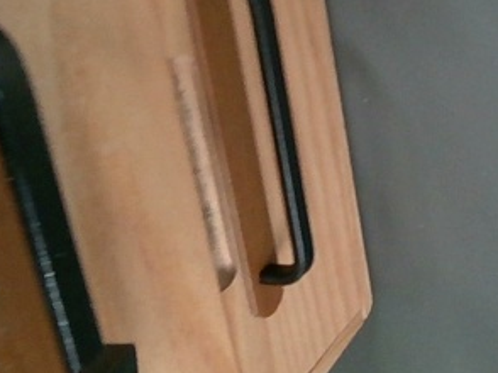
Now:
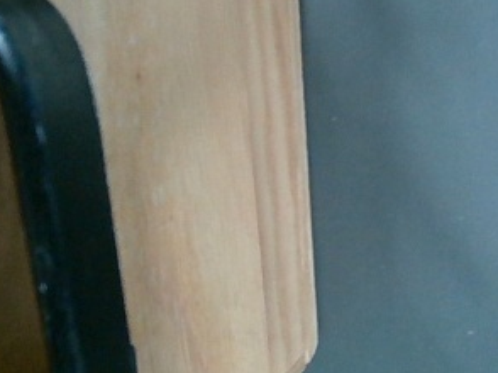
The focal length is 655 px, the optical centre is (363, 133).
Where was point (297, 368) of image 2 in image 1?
[355, 323]
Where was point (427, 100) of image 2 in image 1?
[443, 75]
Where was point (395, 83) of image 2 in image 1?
[414, 63]
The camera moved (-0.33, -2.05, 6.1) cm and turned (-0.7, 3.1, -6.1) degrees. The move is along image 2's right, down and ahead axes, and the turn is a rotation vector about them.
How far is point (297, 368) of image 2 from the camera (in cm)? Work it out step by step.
Match in image 1: (355, 323)
Lens distortion: small
Corrected for the turn = (355, 323) rotated by (0.7, -3.1, 6.1) degrees = (300, 311)
Shift in y = 311 - 368 = -57 px
Pixels from centre = 311 - 133 = 178 px
Depth = (focal length * move down - pixels from centre * move ahead) / shift = (655 * (-2.05) - 178 * 6.1) / (-57) = (-1342.75 - 1085.8) / (-57) = -2428.55 / (-57) = 42.6 cm
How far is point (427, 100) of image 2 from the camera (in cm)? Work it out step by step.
Match in image 1: (443, 75)
Lens distortion: small
Corrected for the turn = (443, 75) rotated by (0.7, -3.1, 6.1) degrees = (413, 74)
Shift in y = 74 - 100 = -26 px
Pixels from centre = 74 - 133 = -59 px
Depth = (focal length * move down - pixels from centre * move ahead) / shift = (655 * (-2.05) - (-59) * 6.1) / (-26) = (-1342.75 - (-359.9)) / (-26) = -982.85 / (-26) = 37.8 cm
